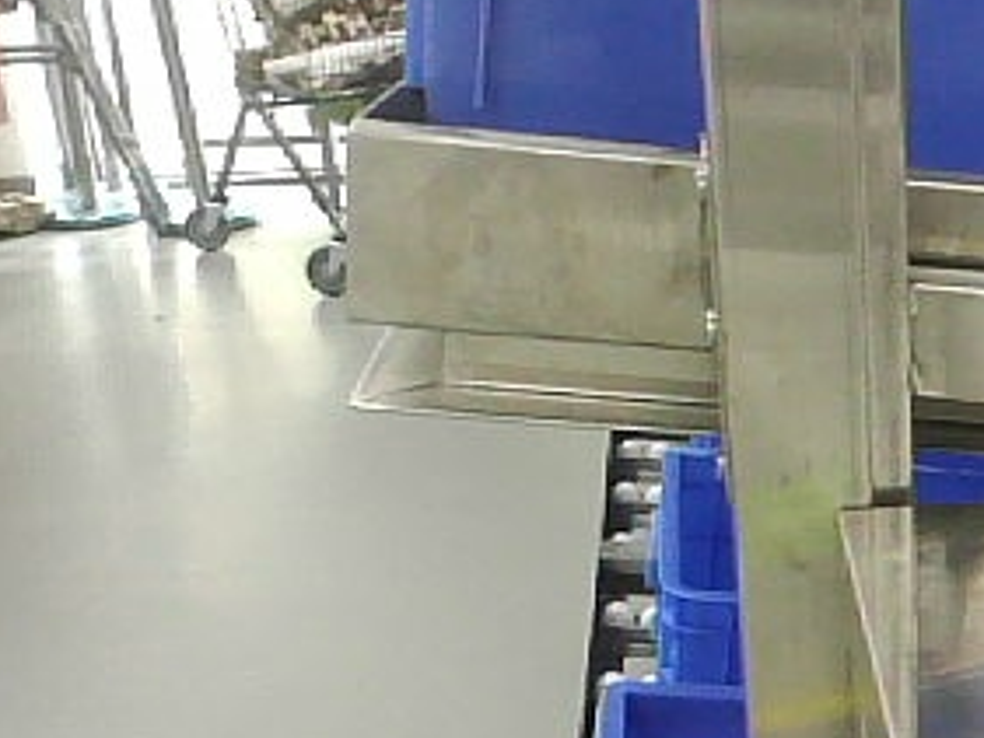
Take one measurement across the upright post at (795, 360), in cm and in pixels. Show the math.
Real size ≈ 6.2 cm
Edges: (721, 362), (910, 358)
Size in pixels = √((910 − 721)² + (362 − 358)²) = 189 px
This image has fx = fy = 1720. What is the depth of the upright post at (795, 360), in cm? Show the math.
Distance = focal length × real size ÷ size in pixels = 1720 × 6.2 ÷ 189 = 56.4 cm
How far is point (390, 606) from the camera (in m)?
2.214
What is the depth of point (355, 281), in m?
0.606
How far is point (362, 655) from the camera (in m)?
2.080
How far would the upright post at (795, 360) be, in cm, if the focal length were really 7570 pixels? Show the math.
Distance = focal length × real size ÷ size in pixels = 7570 × 6.2 ÷ 189 = 248.3 cm
